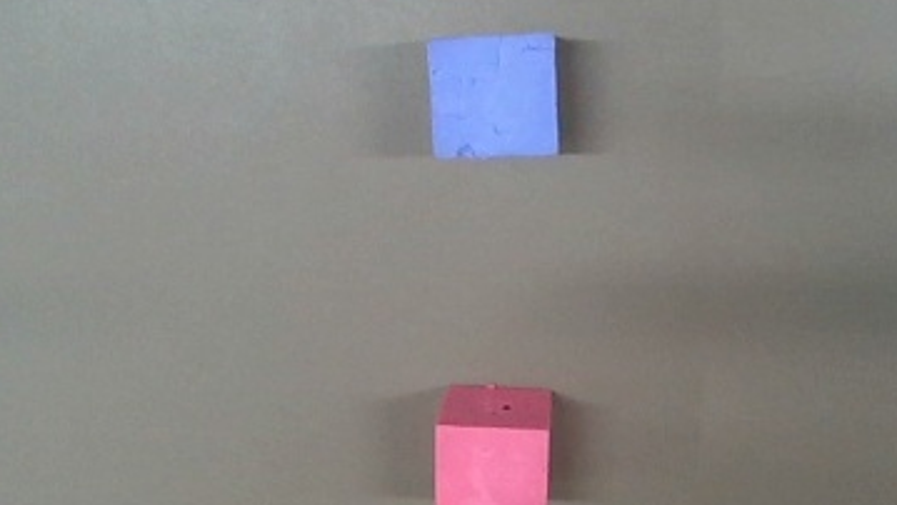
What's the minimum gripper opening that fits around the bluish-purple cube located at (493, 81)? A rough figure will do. About 6 centimetres.
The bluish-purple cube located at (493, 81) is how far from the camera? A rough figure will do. About 47 centimetres.
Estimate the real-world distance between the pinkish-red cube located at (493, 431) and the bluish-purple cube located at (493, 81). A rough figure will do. About 18 centimetres.
